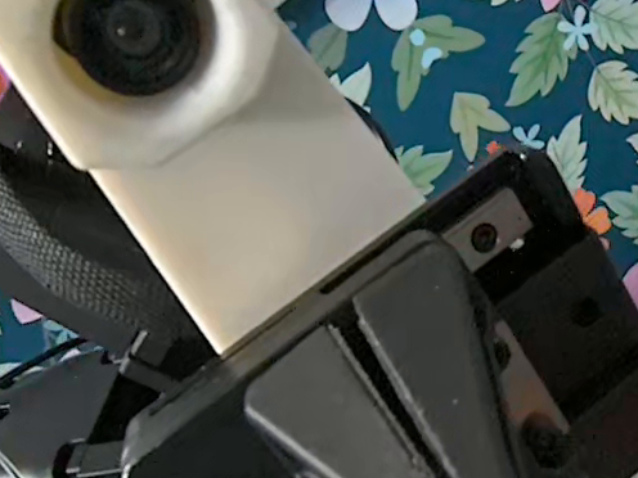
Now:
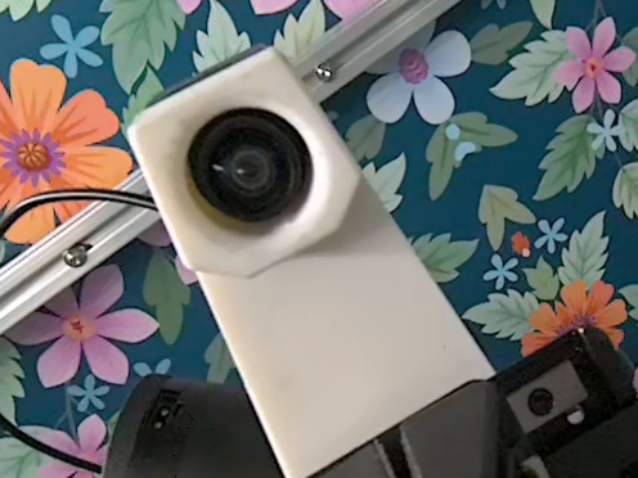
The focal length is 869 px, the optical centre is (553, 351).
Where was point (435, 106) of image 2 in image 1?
[397, 10]
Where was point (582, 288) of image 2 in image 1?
hidden
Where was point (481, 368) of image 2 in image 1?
moved
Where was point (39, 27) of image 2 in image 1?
out of view
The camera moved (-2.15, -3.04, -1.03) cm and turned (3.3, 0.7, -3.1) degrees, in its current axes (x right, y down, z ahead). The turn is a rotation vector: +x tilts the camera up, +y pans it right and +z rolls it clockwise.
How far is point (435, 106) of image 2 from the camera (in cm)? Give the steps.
Match in image 1: (397, 10)
Lens distortion: small, but non-square pixels can throw off triangulation
Estimated depth ≈ 68.1 cm
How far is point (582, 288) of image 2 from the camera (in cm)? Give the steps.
Match in image 1: hidden, so can't triangulate
Estimated depth ≈ 79.3 cm
